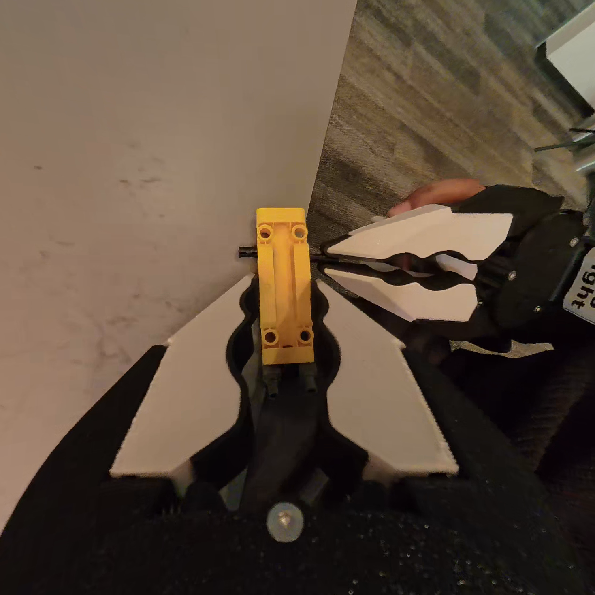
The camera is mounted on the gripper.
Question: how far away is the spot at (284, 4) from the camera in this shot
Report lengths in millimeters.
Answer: Roughly 203 millimeters

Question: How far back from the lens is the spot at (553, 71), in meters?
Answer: Roughly 2.400 meters

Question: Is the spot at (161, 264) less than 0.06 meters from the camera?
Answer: No

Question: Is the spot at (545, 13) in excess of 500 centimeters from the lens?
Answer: No

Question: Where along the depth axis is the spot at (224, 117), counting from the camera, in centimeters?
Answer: Roughly 16.6 centimeters

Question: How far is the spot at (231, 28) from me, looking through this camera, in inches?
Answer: Roughly 7.1 inches

